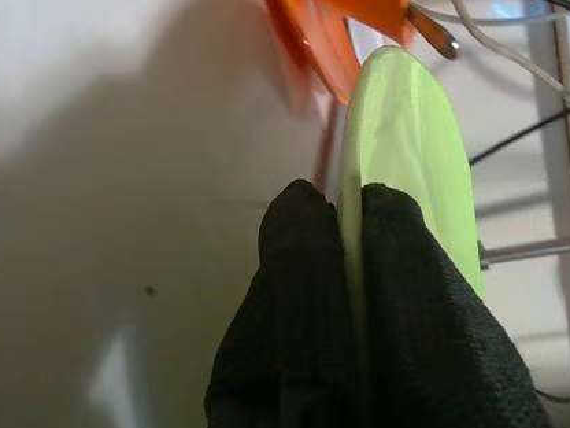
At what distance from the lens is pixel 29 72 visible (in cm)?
10.1

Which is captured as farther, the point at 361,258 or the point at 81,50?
the point at 81,50

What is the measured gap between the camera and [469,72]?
0.547 metres

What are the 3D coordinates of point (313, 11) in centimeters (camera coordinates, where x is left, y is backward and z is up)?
(-1.7, -32.4, 12.0)

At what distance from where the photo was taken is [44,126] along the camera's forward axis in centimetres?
10.3

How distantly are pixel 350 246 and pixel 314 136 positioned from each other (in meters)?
0.243

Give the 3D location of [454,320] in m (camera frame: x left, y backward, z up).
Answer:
(-0.019, -0.062, -0.012)

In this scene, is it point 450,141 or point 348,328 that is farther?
point 450,141

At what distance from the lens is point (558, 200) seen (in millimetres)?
611

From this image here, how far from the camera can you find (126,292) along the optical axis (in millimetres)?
115

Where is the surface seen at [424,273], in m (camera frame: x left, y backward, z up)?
(-0.017, -0.068, -0.007)

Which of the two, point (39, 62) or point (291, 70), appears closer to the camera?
point (39, 62)

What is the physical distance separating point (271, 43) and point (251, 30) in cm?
2.9

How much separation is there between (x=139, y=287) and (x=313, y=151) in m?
0.199

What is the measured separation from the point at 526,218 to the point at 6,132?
2.056 ft

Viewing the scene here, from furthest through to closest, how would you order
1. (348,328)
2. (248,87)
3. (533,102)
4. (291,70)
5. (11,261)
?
(533,102) → (291,70) → (248,87) → (11,261) → (348,328)

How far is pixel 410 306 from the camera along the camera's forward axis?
65 mm

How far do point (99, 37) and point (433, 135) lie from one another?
0.425ft

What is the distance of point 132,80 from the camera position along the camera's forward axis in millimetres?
135

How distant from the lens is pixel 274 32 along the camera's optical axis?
10.65 inches

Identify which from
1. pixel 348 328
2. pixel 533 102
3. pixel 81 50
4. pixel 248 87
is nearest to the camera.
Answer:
pixel 348 328

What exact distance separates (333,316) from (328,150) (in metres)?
0.282

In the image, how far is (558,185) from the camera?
0.603m
